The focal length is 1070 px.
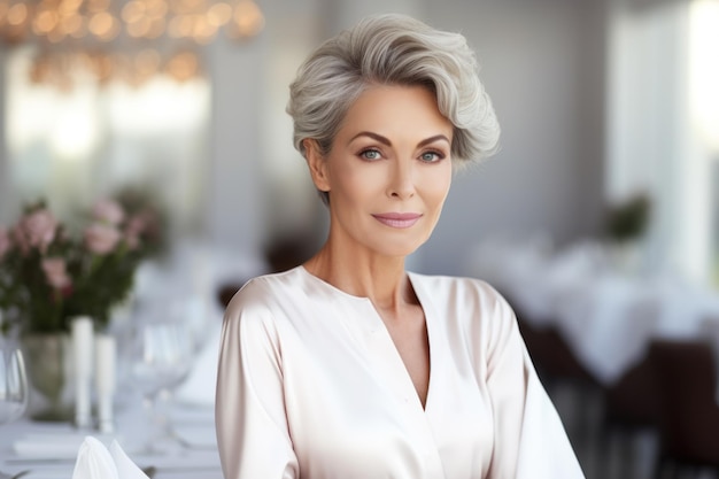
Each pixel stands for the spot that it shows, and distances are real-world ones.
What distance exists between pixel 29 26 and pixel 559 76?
260 inches

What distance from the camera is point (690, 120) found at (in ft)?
32.4

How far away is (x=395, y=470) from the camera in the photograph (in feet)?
5.46

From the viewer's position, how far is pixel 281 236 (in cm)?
1379

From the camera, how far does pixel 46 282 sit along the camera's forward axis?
2904 millimetres

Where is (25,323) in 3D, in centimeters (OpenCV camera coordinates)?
(-91, 23, 293)

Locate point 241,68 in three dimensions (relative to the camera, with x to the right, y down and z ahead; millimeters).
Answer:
(-1499, -2179, 13586)

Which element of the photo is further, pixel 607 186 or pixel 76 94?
pixel 76 94

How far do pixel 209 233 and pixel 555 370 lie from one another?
687cm

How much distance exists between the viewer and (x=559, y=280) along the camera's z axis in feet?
25.9

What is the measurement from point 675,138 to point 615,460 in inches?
186

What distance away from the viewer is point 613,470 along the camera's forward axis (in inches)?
233

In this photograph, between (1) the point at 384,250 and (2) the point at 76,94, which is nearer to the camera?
(1) the point at 384,250

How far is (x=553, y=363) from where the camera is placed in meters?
7.51

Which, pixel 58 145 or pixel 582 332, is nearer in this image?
pixel 582 332

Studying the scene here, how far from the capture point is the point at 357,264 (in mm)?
1850

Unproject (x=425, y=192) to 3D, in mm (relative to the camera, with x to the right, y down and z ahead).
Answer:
(111, -79, 1786)

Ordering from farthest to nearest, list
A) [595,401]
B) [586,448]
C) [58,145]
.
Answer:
[58,145] → [595,401] → [586,448]

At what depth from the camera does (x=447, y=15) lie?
12594 millimetres

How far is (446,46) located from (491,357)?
1.84ft

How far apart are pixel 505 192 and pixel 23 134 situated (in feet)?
18.9

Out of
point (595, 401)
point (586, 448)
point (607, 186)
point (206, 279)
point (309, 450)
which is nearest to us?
point (309, 450)

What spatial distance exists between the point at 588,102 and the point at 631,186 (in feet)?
4.72
